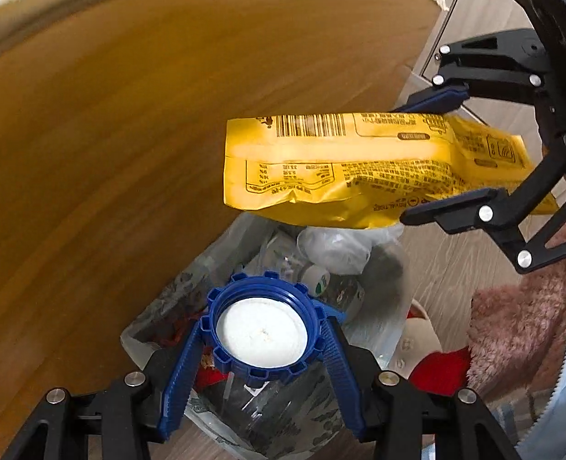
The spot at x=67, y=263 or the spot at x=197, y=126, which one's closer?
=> The nearer one is the spot at x=67, y=263.
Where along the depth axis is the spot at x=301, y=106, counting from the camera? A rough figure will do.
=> The spot at x=301, y=106 sits about 0.24 meters away.
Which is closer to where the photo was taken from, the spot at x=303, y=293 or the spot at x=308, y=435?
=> It's the spot at x=303, y=293.
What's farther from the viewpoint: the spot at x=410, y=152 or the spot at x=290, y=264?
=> The spot at x=290, y=264, by depth.
